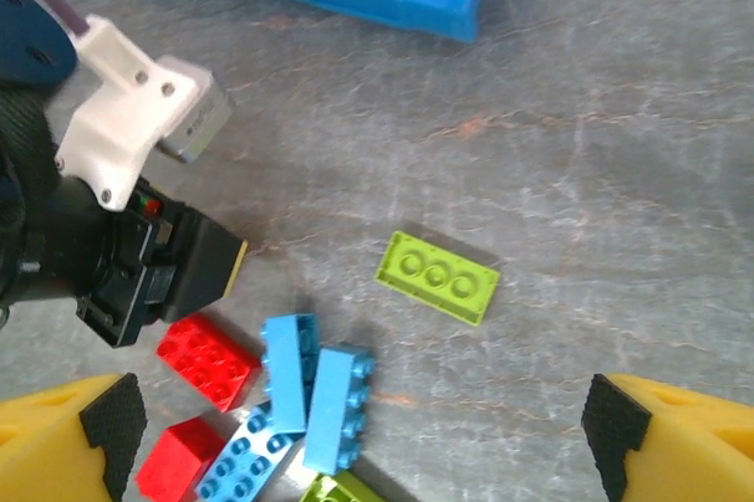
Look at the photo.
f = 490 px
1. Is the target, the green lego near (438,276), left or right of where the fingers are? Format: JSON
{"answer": "right"}
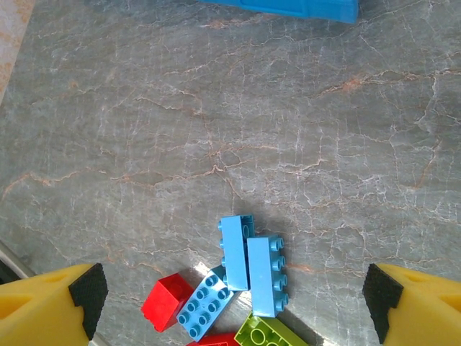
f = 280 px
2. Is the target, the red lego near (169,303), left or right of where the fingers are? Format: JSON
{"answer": "left"}
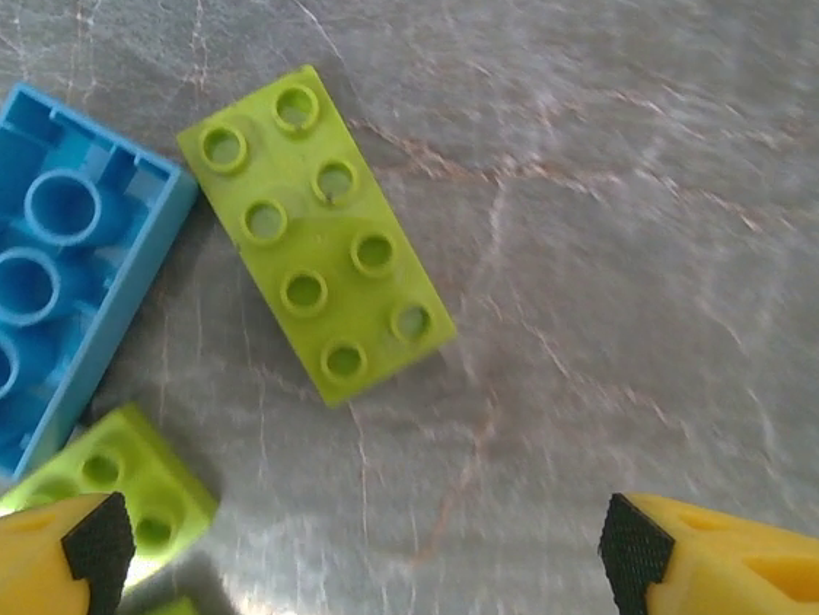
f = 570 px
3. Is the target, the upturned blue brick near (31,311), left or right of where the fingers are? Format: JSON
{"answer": "left"}
